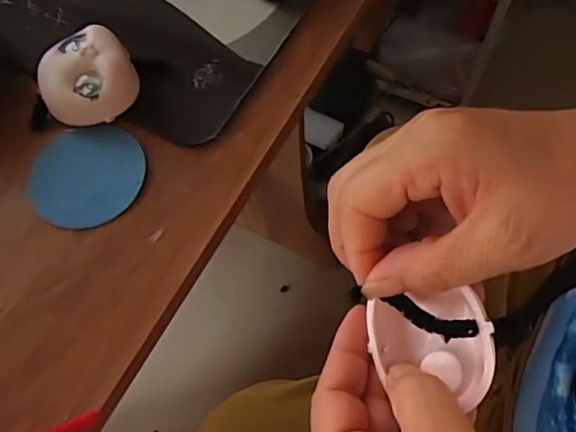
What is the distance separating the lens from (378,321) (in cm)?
22.7

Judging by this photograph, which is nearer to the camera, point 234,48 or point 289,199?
point 234,48

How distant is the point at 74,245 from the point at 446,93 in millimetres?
912

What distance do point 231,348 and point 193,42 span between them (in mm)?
736

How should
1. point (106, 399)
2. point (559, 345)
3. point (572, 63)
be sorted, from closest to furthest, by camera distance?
point (106, 399) → point (559, 345) → point (572, 63)

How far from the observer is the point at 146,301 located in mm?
236

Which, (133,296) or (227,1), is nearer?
(133,296)

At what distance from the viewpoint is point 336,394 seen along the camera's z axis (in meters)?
0.21

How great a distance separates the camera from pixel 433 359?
0.715 ft

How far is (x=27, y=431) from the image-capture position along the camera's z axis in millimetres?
213

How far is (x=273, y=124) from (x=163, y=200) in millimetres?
69

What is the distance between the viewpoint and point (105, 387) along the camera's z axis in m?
0.22

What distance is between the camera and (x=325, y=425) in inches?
7.86

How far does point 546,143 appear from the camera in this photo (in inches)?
7.05

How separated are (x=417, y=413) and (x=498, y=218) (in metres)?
0.07

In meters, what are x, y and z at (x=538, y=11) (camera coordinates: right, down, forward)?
(0.594, -0.485, 1.243)

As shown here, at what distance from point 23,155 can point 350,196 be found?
0.580ft

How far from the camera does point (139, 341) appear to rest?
22.8cm

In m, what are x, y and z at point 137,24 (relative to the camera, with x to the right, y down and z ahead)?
(-0.086, -0.110, 0.301)

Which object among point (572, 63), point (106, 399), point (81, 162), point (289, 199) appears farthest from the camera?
point (572, 63)

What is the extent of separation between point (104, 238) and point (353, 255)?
0.391 feet

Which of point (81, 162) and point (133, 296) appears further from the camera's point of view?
point (81, 162)

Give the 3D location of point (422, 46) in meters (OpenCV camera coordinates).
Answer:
(0.248, -0.313, 0.967)
